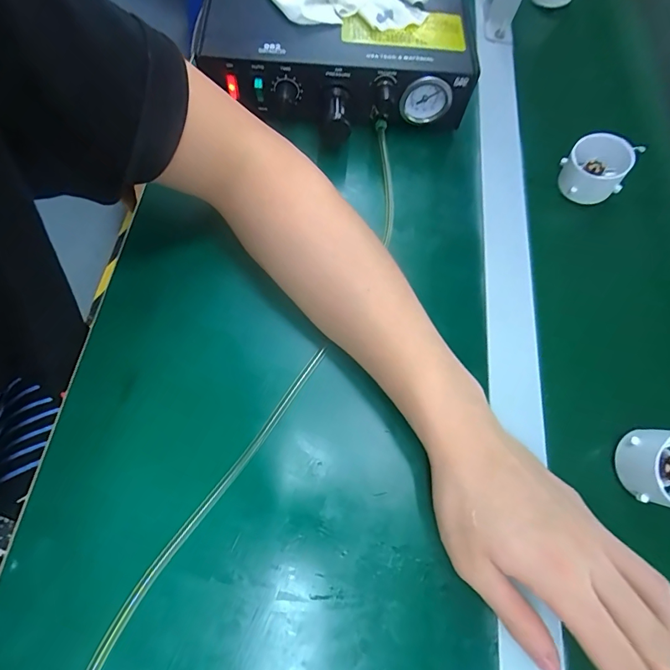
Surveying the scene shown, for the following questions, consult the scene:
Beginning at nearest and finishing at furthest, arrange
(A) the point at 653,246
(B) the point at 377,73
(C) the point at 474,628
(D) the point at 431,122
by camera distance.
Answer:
(C) the point at 474,628, (B) the point at 377,73, (D) the point at 431,122, (A) the point at 653,246

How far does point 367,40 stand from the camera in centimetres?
35.0

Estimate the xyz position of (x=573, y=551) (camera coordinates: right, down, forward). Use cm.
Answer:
(12.5, 11.4, 21.1)

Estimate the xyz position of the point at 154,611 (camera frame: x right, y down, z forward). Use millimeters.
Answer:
(-107, 164, 239)

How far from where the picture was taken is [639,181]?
0.979 metres

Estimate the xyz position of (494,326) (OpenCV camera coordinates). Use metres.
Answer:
(0.127, -0.007, 0.320)

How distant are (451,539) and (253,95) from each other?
0.379 metres

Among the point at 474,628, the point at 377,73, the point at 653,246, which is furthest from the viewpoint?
the point at 653,246

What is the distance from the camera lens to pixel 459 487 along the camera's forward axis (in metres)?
0.232

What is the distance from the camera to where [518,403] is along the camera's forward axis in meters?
0.296

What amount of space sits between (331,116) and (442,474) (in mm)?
303

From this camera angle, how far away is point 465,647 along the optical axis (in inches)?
9.24

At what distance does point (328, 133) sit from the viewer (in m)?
0.376

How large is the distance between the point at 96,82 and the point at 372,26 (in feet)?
0.846

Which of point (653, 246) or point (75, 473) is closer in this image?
point (75, 473)

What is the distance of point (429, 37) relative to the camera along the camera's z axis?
360 millimetres

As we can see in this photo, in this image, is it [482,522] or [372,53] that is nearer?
[482,522]

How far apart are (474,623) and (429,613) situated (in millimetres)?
27

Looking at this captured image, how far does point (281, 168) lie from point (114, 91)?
10.6cm

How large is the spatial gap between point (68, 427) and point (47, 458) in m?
0.022

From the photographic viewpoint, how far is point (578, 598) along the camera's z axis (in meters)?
0.197

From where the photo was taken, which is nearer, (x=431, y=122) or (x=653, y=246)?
(x=431, y=122)

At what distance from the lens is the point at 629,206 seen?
3.335 ft
